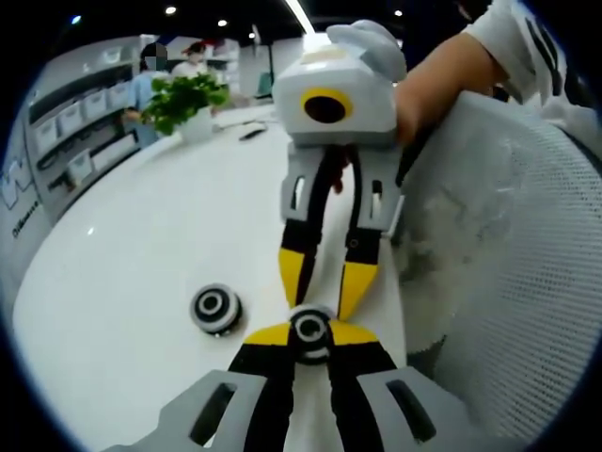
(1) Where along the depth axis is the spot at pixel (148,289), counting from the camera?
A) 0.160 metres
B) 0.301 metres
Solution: A
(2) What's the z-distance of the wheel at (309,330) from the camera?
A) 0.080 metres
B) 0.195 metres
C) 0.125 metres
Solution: C
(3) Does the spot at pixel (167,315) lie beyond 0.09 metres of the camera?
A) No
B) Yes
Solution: B
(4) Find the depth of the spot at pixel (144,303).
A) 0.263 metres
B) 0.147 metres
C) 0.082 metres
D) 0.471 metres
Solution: B
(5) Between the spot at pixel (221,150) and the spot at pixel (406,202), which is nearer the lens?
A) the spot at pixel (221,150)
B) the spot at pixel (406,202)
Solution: B
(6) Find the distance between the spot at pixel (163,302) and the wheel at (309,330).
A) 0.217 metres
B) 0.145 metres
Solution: B
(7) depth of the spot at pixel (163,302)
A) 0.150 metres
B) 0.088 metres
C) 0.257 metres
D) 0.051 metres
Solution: A
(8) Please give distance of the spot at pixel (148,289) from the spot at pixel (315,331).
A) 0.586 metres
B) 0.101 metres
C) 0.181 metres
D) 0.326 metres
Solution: C
